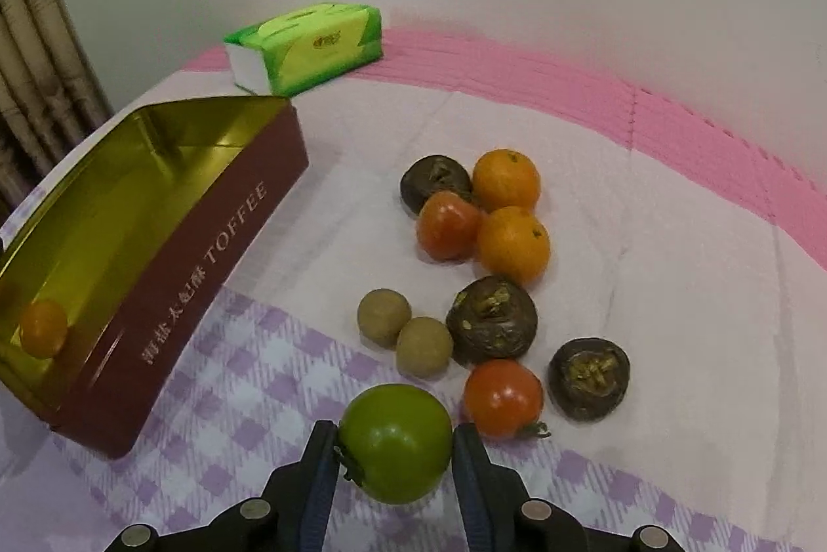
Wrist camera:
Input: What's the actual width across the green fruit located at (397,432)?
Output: The green fruit located at (397,432) is approximately 3 centimeters in width.
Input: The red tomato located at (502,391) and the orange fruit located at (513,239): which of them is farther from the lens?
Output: Comparing the red tomato located at (502,391) with the orange fruit located at (513,239), the object at greater depth is the orange fruit.
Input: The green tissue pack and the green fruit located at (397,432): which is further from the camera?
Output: Between the green tissue pack and the green fruit located at (397,432), the more distant from the lens is the green tissue pack.
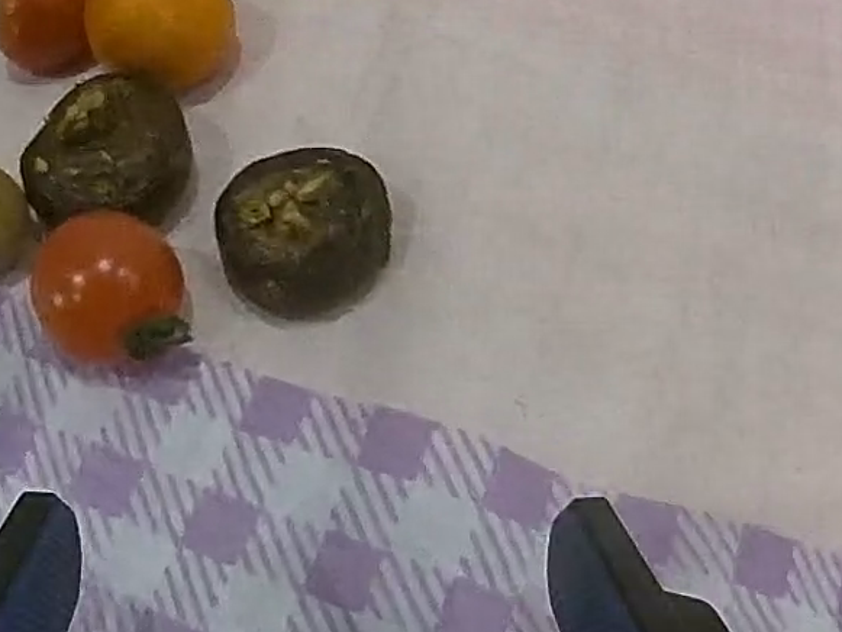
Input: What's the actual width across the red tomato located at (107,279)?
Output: The red tomato located at (107,279) is approximately 3 centimeters in width.
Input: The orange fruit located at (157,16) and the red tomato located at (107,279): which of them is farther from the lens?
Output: Comparing the orange fruit located at (157,16) with the red tomato located at (107,279), the object at greater depth is the orange fruit.
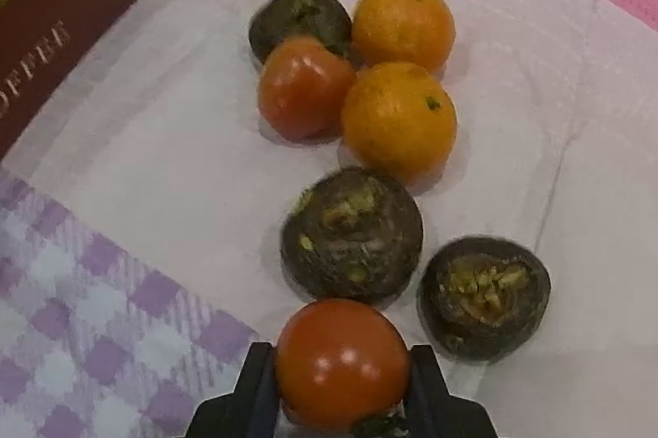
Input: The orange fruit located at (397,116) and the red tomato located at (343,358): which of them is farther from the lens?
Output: Comparing the orange fruit located at (397,116) with the red tomato located at (343,358), the object at greater depth is the orange fruit.
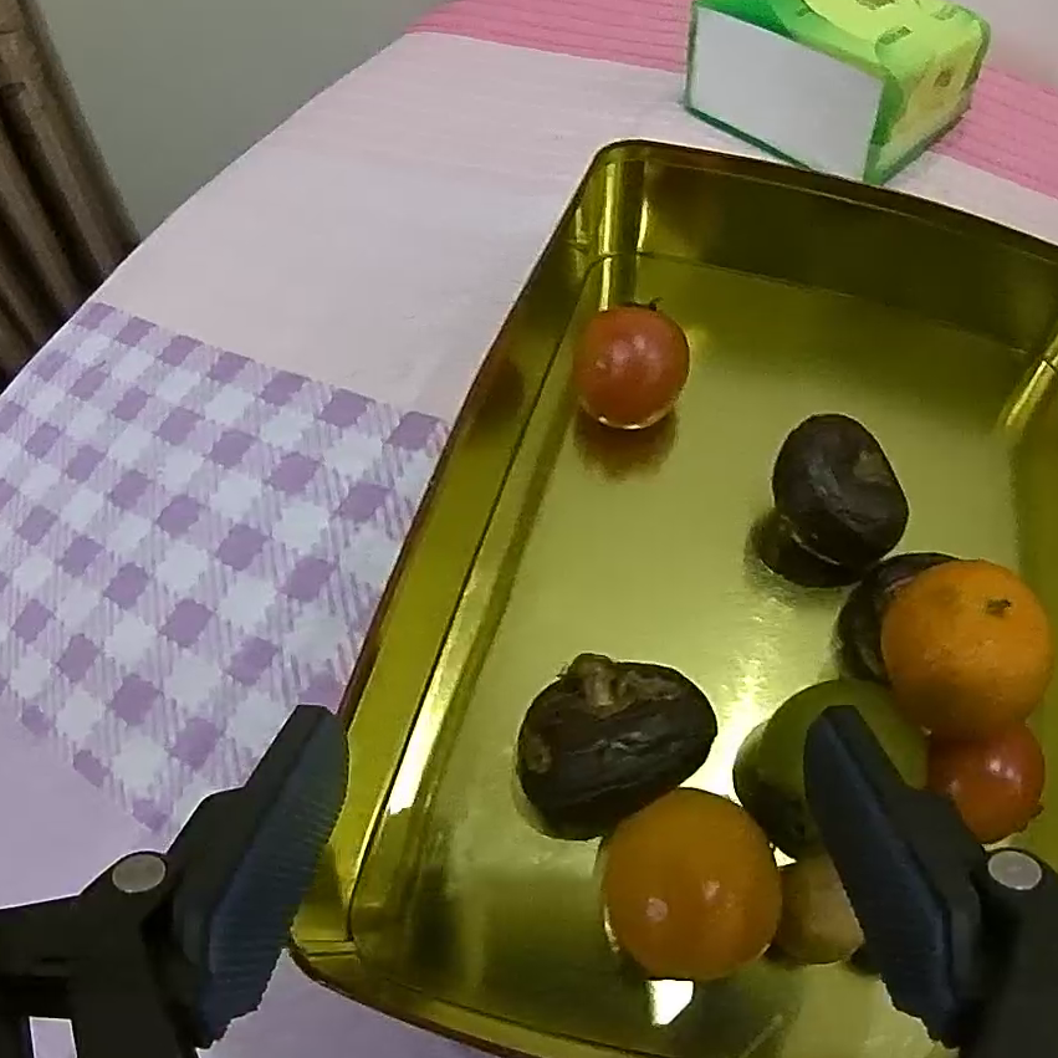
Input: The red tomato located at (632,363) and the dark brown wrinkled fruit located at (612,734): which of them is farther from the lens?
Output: Comparing the red tomato located at (632,363) with the dark brown wrinkled fruit located at (612,734), the object at greater depth is the red tomato.
